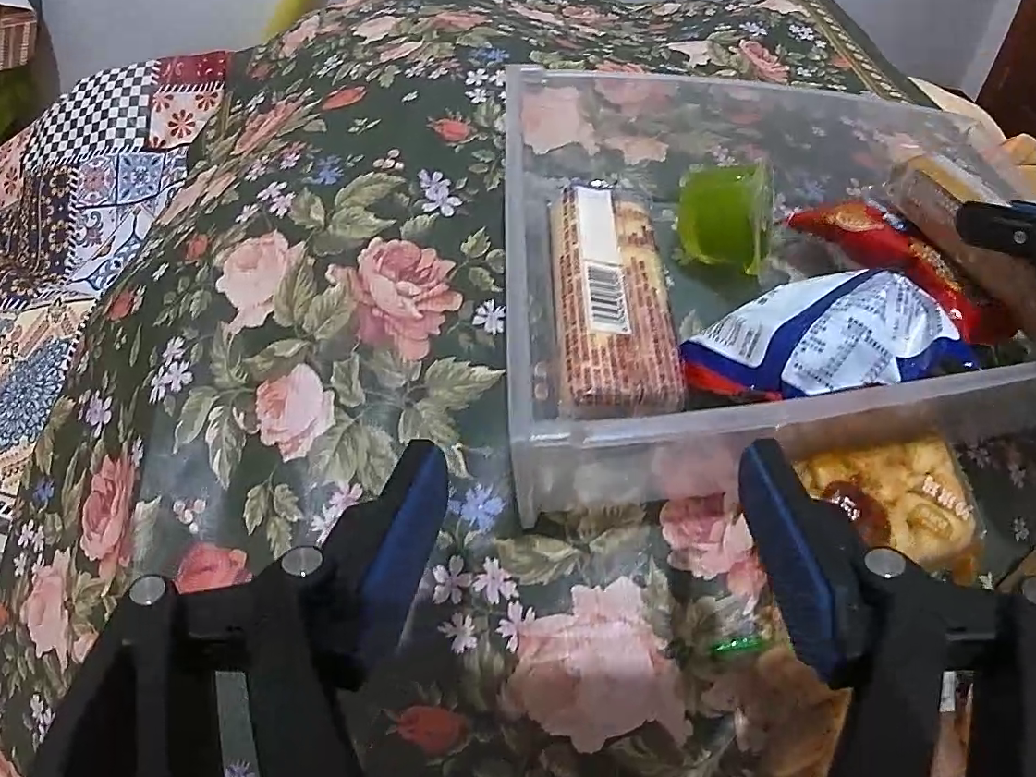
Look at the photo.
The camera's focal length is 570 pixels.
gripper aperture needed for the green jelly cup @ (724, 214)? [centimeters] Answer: About 4 centimeters.
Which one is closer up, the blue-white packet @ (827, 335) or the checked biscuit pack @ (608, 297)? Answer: The blue-white packet.
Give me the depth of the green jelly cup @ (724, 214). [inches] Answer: About 9 inches.
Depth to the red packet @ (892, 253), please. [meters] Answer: About 0.21 meters.
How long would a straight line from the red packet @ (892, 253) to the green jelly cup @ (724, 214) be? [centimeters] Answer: About 7 centimeters.
